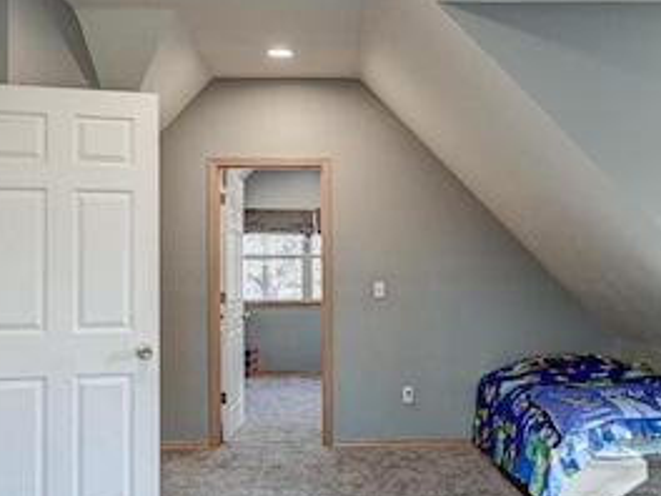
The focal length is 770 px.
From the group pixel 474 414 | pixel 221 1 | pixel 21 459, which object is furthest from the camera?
pixel 474 414

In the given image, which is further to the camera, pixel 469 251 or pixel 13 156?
pixel 469 251

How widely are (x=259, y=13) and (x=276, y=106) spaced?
145cm

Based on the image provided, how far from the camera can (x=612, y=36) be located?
10.4 ft

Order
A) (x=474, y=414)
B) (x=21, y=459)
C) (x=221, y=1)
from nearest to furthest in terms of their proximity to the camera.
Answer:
(x=21, y=459)
(x=221, y=1)
(x=474, y=414)

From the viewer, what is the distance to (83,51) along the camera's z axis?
426 cm

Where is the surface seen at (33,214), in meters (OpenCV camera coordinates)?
(-1.24, -0.14, 3.29)

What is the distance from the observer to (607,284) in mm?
4554

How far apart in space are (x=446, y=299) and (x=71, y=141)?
3128 mm

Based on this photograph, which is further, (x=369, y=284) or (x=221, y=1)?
(x=369, y=284)

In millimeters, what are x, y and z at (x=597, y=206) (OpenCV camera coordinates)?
(1268, -194, 3605)

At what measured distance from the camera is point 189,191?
18.5 ft

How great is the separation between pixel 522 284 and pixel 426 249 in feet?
2.47

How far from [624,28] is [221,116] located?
126 inches

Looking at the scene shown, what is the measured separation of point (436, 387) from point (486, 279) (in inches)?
34.4

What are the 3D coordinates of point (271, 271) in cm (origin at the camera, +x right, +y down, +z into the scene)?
(-75, 32, 1005)

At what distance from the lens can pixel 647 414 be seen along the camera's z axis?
3.70m

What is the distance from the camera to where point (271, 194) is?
33.0ft

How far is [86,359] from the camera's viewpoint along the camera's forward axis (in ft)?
10.9

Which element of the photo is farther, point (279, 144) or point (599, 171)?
point (279, 144)

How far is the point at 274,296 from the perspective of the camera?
10.0 m

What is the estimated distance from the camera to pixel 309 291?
32.9 ft

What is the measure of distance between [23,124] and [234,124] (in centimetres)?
248
